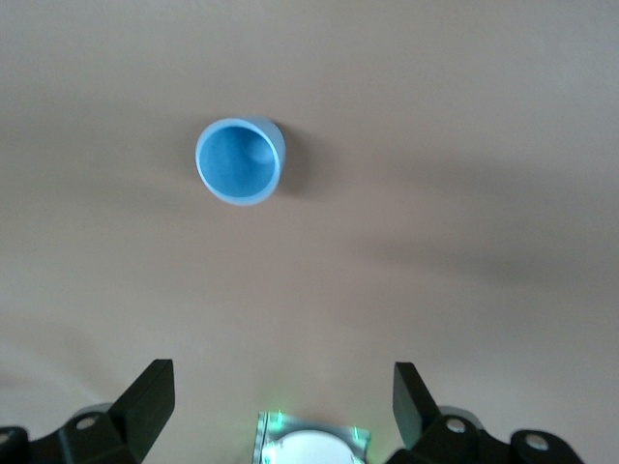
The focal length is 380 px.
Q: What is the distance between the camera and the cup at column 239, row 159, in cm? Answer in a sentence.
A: The image puts the cup at column 239, row 159 at a depth of 43.0 centimeters.
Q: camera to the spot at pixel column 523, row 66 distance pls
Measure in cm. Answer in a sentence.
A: The camera is separated from the spot at pixel column 523, row 66 by 38.1 centimeters.
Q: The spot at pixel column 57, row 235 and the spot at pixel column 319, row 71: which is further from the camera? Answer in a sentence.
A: Comparing the spot at pixel column 319, row 71 and the spot at pixel column 57, row 235, the more distant object is the spot at pixel column 57, row 235.
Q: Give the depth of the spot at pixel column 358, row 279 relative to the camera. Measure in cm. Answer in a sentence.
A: Looking through the camera, the spot at pixel column 358, row 279 is about 50.4 centimeters away.
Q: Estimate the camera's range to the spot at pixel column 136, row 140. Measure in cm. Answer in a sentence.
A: The distance between the lens and the spot at pixel column 136, row 140 is 45.0 centimeters.
